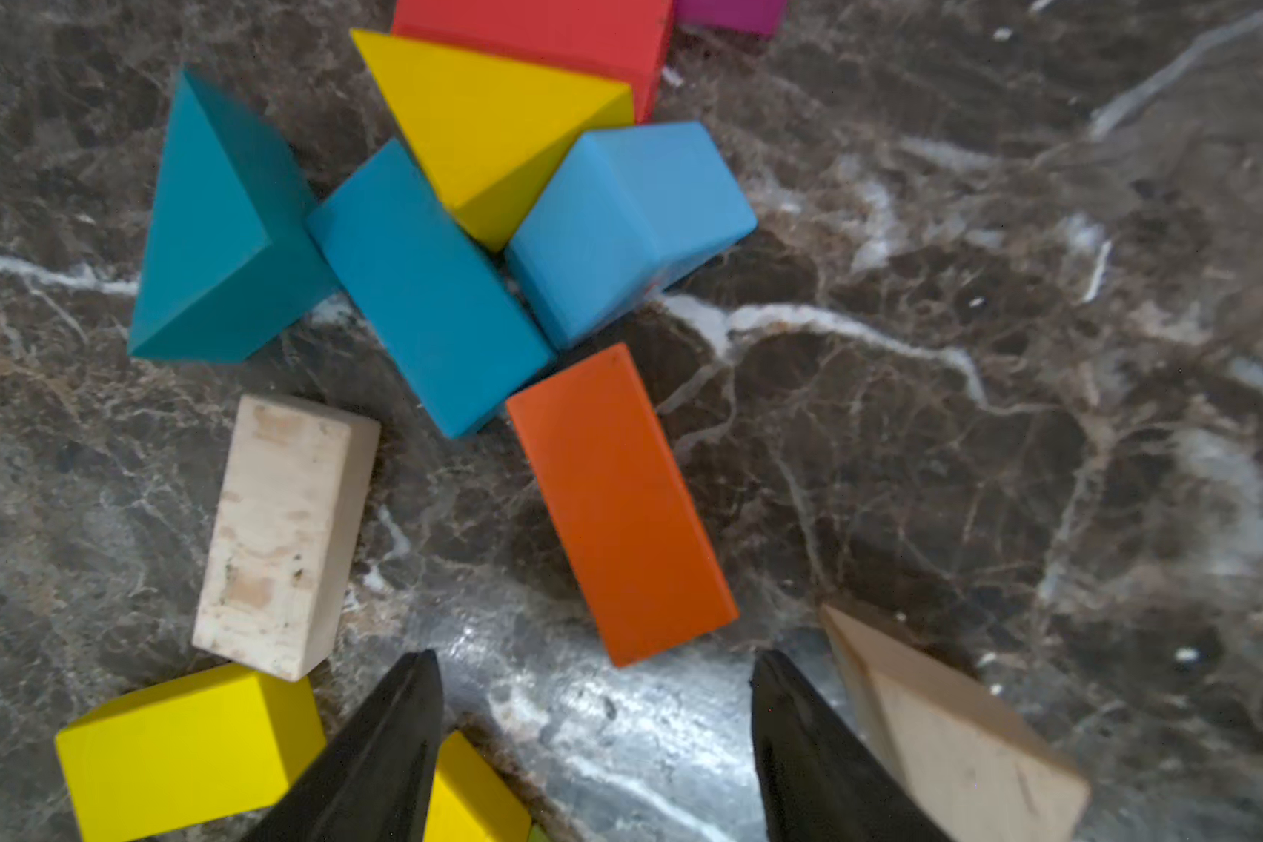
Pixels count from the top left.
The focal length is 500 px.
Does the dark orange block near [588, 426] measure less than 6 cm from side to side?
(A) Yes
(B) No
(A) Yes
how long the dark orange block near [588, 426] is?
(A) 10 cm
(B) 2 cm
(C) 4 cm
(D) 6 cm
(D) 6 cm
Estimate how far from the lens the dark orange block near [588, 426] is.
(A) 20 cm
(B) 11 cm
(B) 11 cm
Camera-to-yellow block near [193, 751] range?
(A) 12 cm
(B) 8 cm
(A) 12 cm
